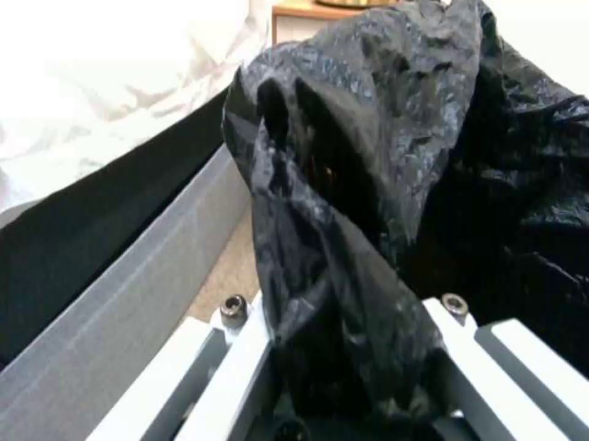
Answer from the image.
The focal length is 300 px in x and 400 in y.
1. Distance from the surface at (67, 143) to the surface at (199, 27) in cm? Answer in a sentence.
The surface at (199, 27) and the surface at (67, 143) sit about 24.4 centimeters from each other.
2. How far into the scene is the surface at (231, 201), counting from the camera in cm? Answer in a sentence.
The scene depth at the surface at (231, 201) is 82.5 centimeters.
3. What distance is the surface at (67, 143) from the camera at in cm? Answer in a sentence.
The camera is separated from the surface at (67, 143) by 35.6 centimeters.
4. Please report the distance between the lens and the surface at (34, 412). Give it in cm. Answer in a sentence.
Relative to the camera, the surface at (34, 412) sits at a depth of 38.9 centimeters.
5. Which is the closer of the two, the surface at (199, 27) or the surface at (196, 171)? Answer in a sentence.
Between the surface at (199, 27) and the surface at (196, 171), the lens is nearest to the surface at (199, 27).
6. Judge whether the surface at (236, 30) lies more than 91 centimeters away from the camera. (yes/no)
no
